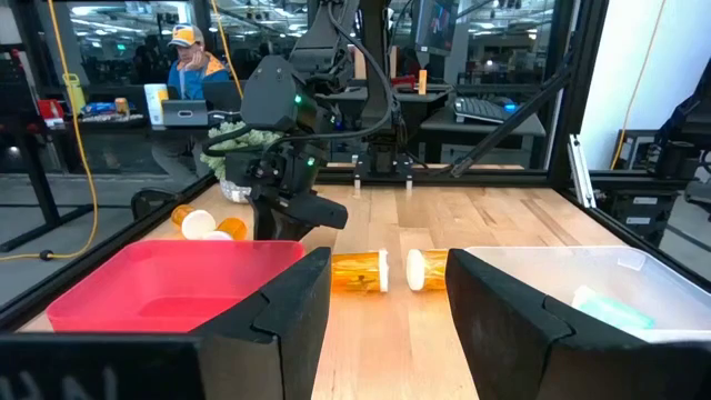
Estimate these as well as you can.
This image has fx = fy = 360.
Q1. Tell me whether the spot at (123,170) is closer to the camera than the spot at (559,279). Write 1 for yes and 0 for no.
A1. 0

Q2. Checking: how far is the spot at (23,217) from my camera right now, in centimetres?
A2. 263.6

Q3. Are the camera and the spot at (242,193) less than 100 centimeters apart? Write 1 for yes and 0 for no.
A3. 1

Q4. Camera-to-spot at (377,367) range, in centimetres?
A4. 30.7

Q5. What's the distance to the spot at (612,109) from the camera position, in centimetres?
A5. 304.0

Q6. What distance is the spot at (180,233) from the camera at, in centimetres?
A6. 54.2

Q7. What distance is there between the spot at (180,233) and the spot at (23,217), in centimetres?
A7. 304.6

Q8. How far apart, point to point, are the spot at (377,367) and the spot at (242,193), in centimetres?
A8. 43.4

